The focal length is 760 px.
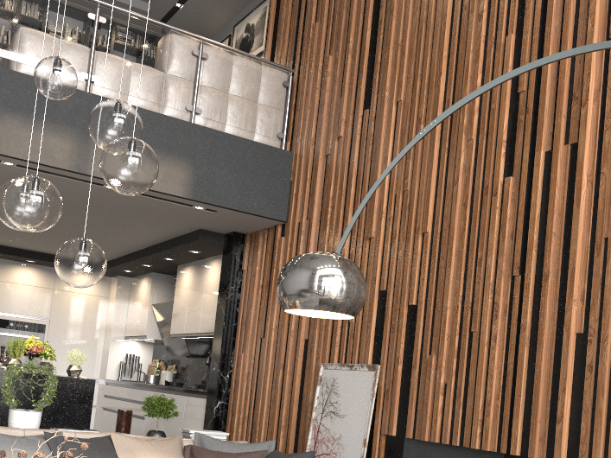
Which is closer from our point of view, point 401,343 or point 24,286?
point 401,343

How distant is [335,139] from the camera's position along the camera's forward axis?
6019mm

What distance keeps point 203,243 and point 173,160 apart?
1419mm

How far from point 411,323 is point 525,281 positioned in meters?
0.98

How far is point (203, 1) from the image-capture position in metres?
9.56

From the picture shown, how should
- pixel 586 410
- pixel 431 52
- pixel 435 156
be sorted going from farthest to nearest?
pixel 431 52, pixel 435 156, pixel 586 410

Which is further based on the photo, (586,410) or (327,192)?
(327,192)

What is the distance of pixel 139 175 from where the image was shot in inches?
124

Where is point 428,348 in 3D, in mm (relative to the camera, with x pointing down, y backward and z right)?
(727, -4554, 749)

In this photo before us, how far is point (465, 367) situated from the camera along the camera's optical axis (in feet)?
13.9

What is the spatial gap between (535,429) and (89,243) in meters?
2.36

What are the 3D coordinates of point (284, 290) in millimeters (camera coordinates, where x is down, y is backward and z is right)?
(211, -2584, -71)

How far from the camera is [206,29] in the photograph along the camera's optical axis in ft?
33.7

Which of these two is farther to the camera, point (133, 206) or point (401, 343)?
point (133, 206)

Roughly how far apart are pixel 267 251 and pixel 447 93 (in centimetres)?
239

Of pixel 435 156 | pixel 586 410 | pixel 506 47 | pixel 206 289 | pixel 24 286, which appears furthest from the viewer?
pixel 24 286

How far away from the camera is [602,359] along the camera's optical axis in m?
3.44

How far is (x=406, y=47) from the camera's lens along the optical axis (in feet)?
17.8

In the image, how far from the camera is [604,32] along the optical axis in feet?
12.9

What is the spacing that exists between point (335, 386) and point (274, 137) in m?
2.37

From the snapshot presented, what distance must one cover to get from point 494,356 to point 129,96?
3553 millimetres

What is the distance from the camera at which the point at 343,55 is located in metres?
6.21

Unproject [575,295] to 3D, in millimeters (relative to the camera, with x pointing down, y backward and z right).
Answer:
(321, -3670, 1323)
